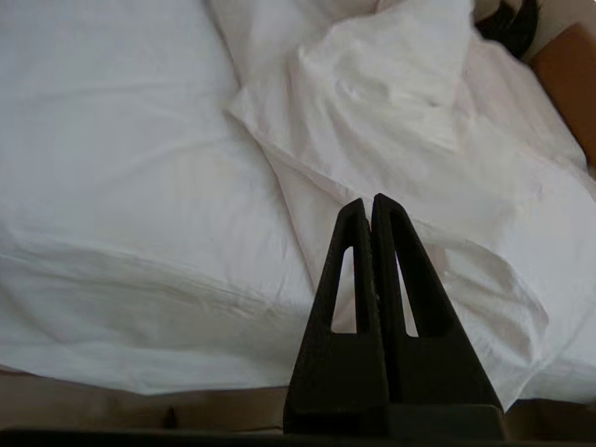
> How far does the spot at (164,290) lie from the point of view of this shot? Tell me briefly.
From the lens, the spot at (164,290) is about 49.3 centimetres away.
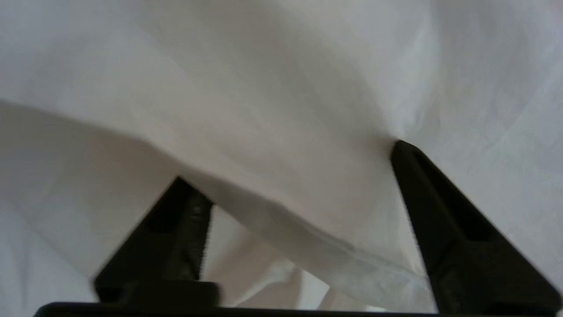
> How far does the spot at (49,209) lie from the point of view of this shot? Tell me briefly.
From the lens, the spot at (49,209) is about 13.5 centimetres away.
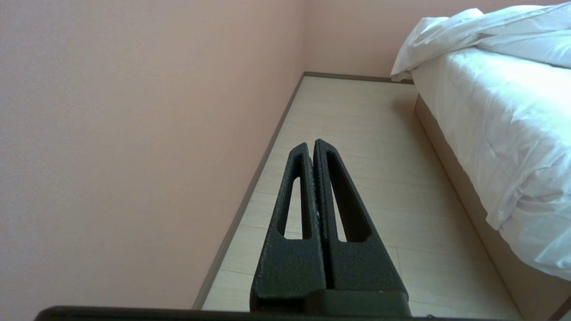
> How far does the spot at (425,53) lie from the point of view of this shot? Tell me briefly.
From the lens, the spot at (425,53) is about 127.7 centimetres away.
